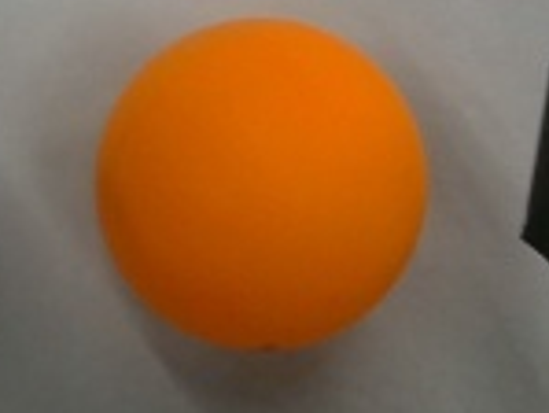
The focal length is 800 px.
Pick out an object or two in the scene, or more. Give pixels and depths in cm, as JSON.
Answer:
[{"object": "ball", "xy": [263, 182], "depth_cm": 8.7}]

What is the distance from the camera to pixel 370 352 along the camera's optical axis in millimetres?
122

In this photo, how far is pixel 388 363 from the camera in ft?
0.40

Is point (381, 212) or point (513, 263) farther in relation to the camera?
point (513, 263)

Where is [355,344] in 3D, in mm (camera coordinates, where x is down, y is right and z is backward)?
(20, 11, -121)

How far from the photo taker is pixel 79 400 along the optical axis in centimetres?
11.7

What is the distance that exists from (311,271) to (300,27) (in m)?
0.03

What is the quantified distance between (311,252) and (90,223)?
4.1 cm

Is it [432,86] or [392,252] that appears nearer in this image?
[392,252]

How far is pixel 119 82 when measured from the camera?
11.6 cm

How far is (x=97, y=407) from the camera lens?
11.8cm

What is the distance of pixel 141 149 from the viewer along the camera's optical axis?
0.09 metres

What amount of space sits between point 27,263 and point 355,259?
5.1 cm

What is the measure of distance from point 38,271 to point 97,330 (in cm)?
1.2

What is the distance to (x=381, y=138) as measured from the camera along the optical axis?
89 millimetres

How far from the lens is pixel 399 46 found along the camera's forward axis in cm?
12.1

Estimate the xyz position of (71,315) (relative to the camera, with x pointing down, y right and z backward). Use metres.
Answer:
(0.016, -0.030, -0.117)

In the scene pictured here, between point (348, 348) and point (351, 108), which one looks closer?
point (351, 108)
